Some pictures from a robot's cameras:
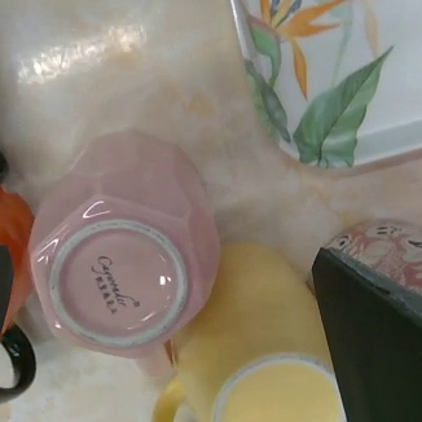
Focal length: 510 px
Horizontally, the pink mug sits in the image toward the left.
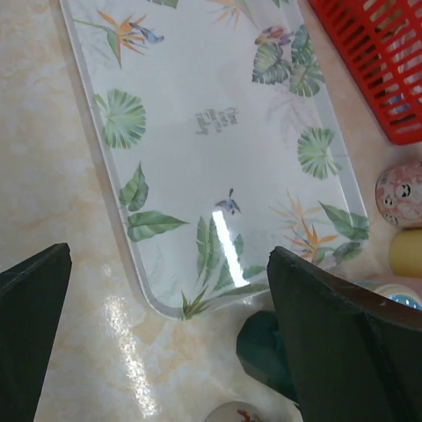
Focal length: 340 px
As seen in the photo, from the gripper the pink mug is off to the right.
